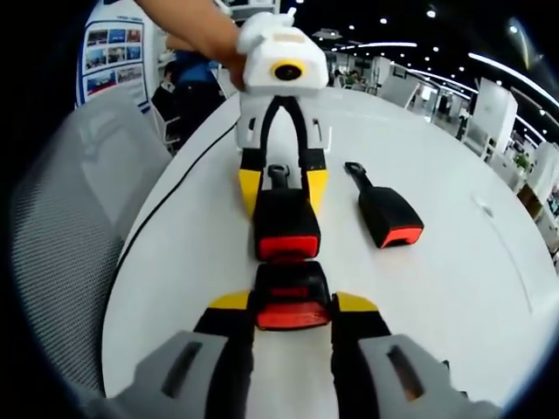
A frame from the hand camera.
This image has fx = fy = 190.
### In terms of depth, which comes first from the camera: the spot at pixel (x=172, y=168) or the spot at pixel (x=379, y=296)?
spot at pixel (x=379, y=296)

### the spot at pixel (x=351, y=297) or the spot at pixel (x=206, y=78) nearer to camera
spot at pixel (x=351, y=297)

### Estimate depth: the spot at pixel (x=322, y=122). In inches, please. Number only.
6.7

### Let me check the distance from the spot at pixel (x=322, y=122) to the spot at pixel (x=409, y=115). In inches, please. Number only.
40.5

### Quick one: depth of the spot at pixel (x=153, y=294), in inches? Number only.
4.7

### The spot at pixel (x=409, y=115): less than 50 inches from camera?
Yes

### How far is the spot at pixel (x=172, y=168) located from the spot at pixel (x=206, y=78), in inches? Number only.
36.1

